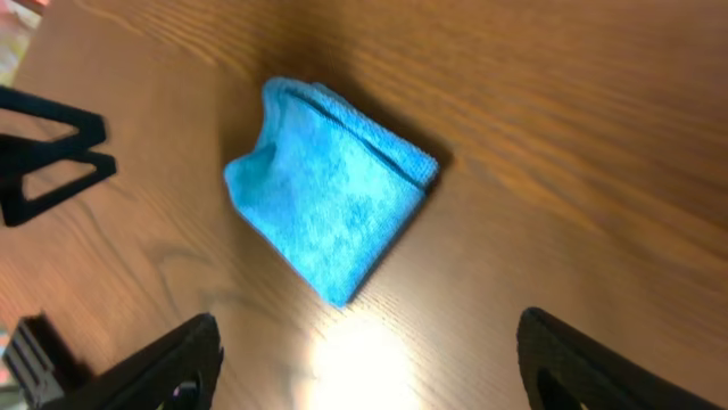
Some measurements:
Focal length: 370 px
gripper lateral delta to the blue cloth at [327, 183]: left 0.03 m
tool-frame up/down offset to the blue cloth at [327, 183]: down 0.04 m
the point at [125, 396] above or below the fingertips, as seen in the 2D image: below
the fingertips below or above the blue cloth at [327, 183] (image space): below
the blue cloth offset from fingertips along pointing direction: 0.20 m
